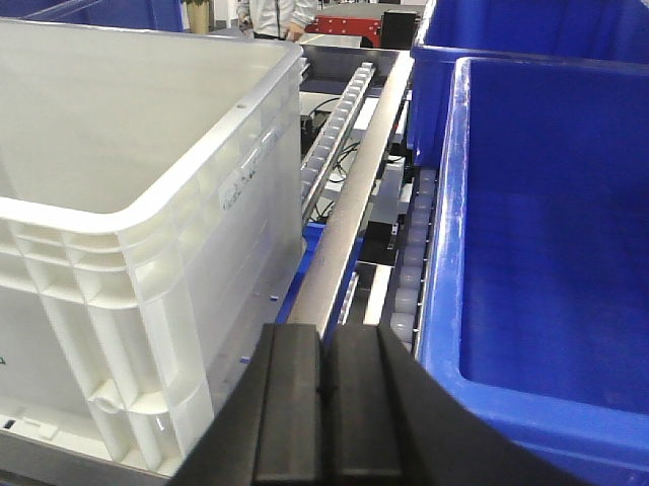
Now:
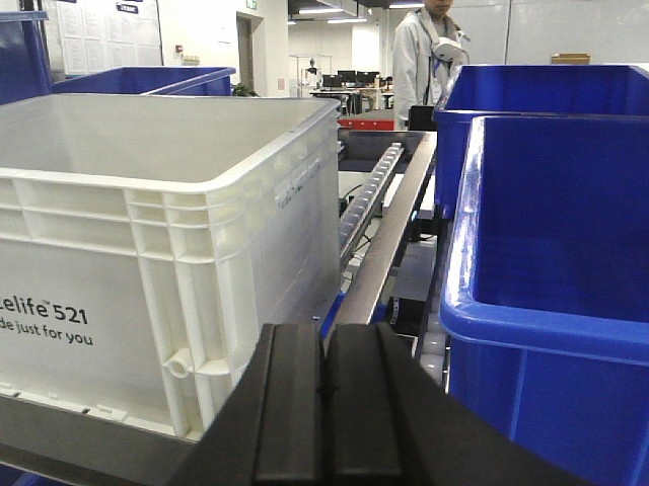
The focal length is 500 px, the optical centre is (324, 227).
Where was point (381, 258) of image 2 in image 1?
[348, 222]
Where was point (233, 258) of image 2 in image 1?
[165, 295]
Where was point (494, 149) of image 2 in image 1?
[478, 96]
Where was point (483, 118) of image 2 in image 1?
[468, 61]
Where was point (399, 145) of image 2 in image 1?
[370, 65]
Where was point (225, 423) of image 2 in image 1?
on the gripper
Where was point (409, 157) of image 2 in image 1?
[381, 80]
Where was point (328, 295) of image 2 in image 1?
[288, 267]
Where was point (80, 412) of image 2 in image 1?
[5, 426]
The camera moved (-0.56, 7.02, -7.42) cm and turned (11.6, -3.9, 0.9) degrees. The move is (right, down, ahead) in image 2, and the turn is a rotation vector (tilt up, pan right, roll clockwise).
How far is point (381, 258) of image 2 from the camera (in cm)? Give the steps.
Same point in image 1: (348, 222)
Lens distortion: small
Without the rotation = (348, 222) rotated by (-11.6, 3.9, -0.9) degrees = (384, 324)
Parallax in y = 324 - 258 = 66 px
Pixels from centre = 324 - 227 = 97 px
Depth = (focal length * move down - pixels from centre * move ahead) / parallax = (500 * 7.02 - 97 * (-7.42)) / 66 = (3510 - (-719.74)) / 66 = 4229.74 / 66 = 64.1 cm
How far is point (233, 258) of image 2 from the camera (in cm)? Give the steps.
Same point in image 1: (165, 295)
Lens distortion: small
Without the rotation = (165, 295) rotated by (-11.6, 3.9, -0.9) degrees = (197, 402)
Parallax in y = 402 - 258 = 144 px
Pixels from centre = 402 - 227 = 175 px
Depth = (focal length * move down - pixels from centre * move ahead) / parallax = (500 * 7.02 - 175 * (-7.42)) / 144 = (3510 - (-1298.5)) / 144 = 4808.5 / 144 = 33.4 cm
